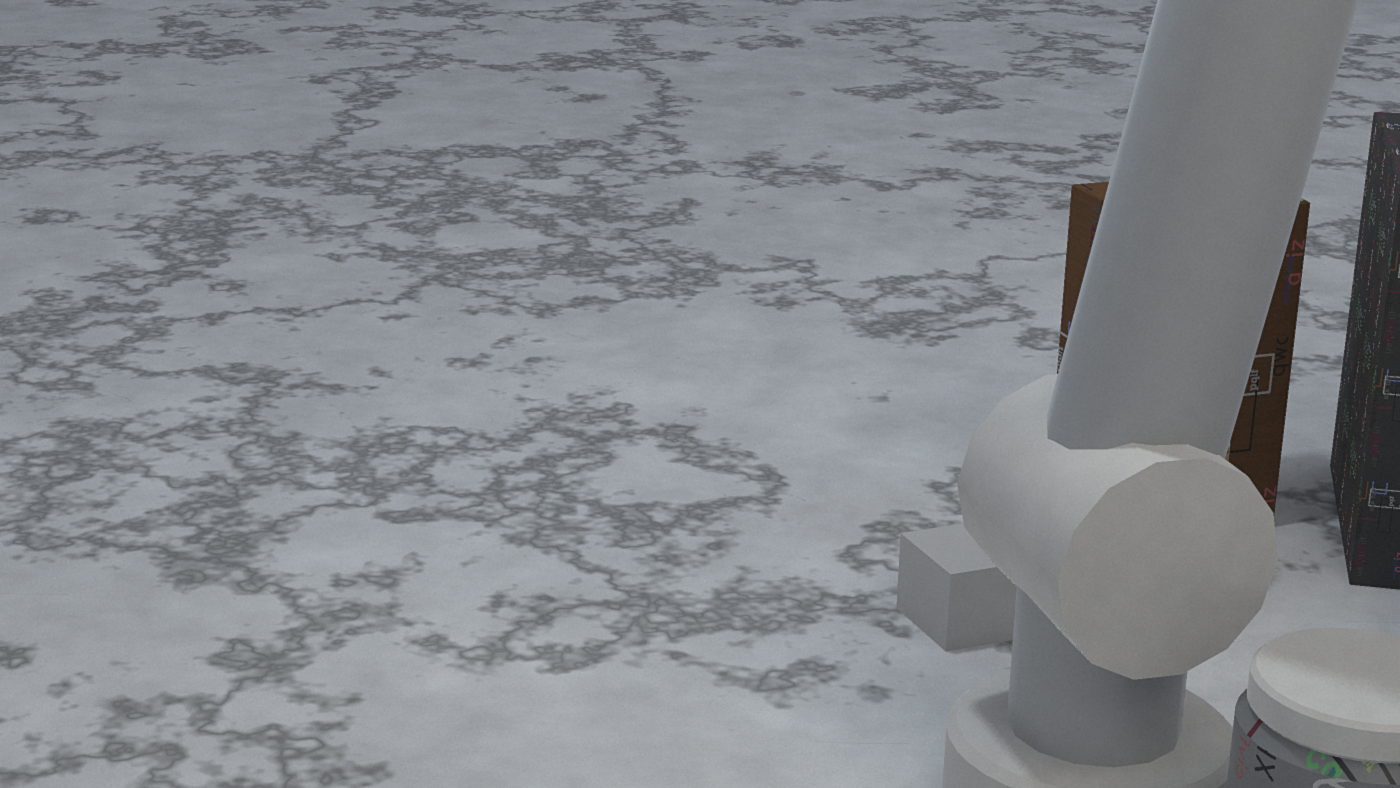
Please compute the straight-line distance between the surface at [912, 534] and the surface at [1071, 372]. 24.1 cm
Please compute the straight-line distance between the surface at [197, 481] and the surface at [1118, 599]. 58.0 cm
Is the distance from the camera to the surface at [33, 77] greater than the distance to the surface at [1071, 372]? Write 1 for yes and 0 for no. 1
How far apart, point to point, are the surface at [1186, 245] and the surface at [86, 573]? 58.0 cm
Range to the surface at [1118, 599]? 84.9 cm
